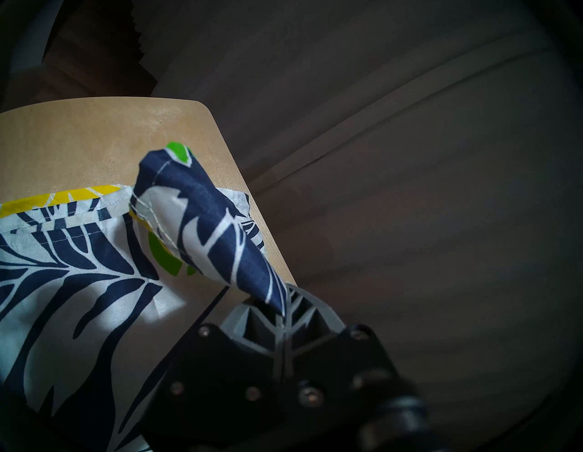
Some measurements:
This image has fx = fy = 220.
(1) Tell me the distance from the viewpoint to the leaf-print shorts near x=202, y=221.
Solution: Along the camera's viewing axis, the leaf-print shorts near x=202, y=221 are 3.4 inches out.
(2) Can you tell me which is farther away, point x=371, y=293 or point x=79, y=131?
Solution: Between point x=371, y=293 and point x=79, y=131, the more distant from the lens is point x=371, y=293.
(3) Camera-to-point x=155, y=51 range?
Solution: The photo places point x=155, y=51 at a depth of 39.8 inches.
